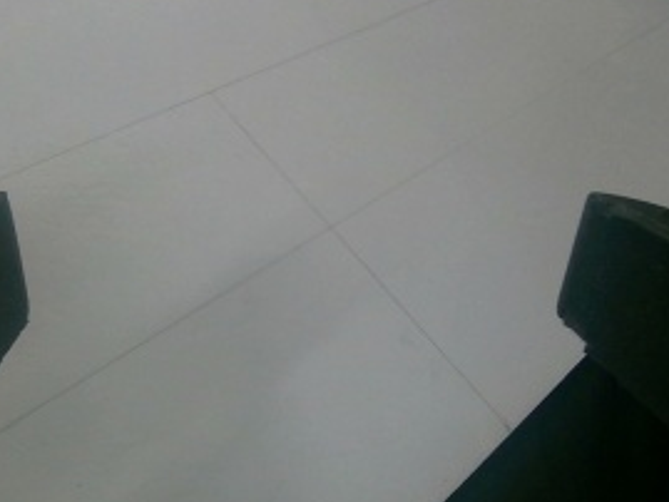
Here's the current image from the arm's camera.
Tell me the distance from the viewpoint to the spot at (498, 451). Give it in mm. ~212 mm
Which is at less depth: the spot at (436, 274) or the spot at (453, 495)? the spot at (453, 495)
which one is more distant the spot at (622, 319) or the spot at (341, 80) the spot at (341, 80)
I need to know: is the spot at (570, 468) over 300 mm from the camera? Yes or no? no
How far from the camera would you say the spot at (414, 306) is? Give it in mm. ~232 mm
how far the spot at (341, 80) from the spot at (453, 495)
Give it in mm. ~205 mm
